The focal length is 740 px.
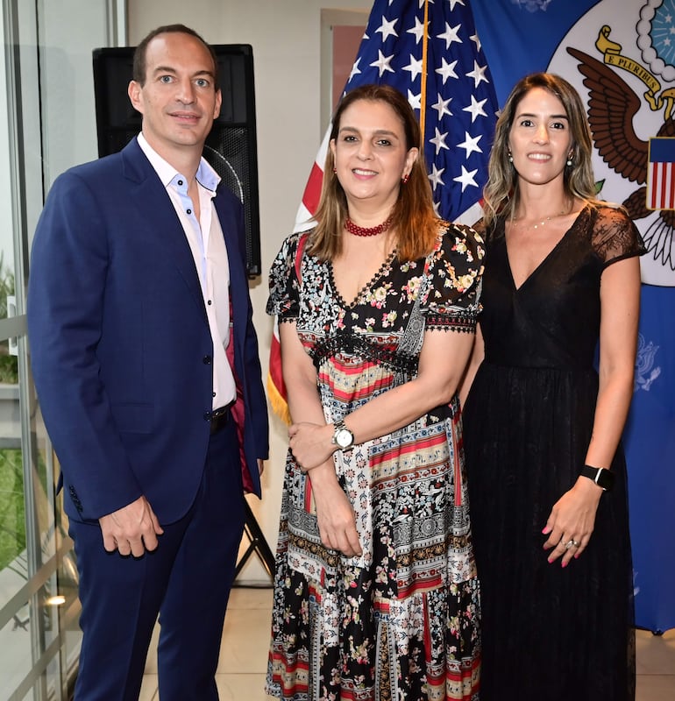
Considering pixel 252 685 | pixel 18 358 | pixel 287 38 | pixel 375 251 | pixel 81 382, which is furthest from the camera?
pixel 287 38

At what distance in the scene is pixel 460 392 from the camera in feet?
7.29

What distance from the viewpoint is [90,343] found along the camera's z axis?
5.23ft

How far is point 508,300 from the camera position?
2.02 metres

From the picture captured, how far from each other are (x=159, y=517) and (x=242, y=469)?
350 millimetres

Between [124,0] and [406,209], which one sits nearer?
[406,209]

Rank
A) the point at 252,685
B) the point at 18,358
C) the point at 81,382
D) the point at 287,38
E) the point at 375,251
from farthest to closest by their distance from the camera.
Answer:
the point at 287,38 → the point at 252,685 → the point at 18,358 → the point at 375,251 → the point at 81,382

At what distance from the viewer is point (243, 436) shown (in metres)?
2.04

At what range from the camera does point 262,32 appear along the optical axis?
333 centimetres

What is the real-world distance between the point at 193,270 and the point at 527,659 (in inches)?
54.7

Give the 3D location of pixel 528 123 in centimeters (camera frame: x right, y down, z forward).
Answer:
(52, -62, 202)

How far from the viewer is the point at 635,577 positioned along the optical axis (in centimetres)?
329

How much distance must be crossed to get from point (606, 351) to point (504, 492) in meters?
0.47

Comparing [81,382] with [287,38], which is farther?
[287,38]

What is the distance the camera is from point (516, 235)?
2.09 m

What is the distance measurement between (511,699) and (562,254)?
125cm

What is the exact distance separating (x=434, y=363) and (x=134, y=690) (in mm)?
1099

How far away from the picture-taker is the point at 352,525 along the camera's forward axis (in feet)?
5.82

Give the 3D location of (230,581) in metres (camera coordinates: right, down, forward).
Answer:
(-0.30, 0.65, 2.09)

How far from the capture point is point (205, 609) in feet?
6.64

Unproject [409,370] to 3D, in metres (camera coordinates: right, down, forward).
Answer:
(0.18, 0.05, 1.83)

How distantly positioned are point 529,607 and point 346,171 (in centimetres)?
127
